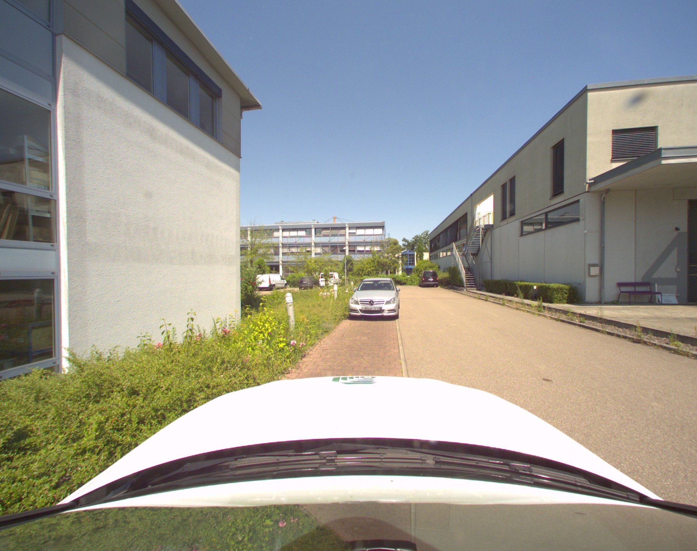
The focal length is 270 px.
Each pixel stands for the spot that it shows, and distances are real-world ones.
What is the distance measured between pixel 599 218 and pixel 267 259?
37.2 metres

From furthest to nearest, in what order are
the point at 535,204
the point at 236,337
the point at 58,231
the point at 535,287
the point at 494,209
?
the point at 494,209
the point at 535,204
the point at 535,287
the point at 58,231
the point at 236,337

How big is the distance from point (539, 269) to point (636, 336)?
393 inches

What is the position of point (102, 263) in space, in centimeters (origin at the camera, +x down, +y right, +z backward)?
(-26, -544, -598)

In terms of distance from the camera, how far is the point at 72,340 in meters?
5.45

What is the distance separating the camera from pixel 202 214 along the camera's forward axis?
8962mm

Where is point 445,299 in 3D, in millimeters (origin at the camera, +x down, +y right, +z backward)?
(1450, 5967, -16499)

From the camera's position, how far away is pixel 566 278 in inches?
500

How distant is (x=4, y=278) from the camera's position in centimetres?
464

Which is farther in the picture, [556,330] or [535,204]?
[535,204]

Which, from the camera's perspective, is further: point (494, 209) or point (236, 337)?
point (494, 209)

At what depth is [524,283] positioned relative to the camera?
14.3 meters

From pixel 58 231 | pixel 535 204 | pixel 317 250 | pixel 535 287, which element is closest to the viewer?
pixel 58 231

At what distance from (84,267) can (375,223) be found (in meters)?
41.7

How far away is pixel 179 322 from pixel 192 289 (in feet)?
3.56

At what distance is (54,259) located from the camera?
530cm

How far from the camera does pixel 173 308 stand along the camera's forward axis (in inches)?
308

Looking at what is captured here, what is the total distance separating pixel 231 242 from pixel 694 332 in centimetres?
1333

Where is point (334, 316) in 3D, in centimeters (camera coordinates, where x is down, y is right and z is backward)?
(126, -44, -838)

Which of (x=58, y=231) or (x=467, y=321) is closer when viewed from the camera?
(x=58, y=231)

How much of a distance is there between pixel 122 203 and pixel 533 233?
18.7 metres

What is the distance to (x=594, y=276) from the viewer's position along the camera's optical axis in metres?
11.4

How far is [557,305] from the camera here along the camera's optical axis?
36.3 feet
